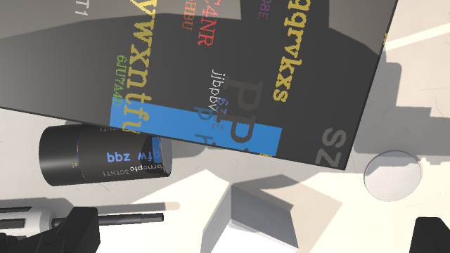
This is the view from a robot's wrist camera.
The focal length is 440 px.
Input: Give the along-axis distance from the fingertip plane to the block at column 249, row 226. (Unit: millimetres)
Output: 27
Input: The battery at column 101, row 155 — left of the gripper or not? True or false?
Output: true
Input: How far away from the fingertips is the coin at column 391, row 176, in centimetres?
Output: 9
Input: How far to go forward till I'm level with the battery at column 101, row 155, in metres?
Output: 0.03
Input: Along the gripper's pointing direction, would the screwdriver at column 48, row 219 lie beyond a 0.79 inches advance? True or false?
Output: true
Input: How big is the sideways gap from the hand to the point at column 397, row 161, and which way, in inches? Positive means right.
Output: 3
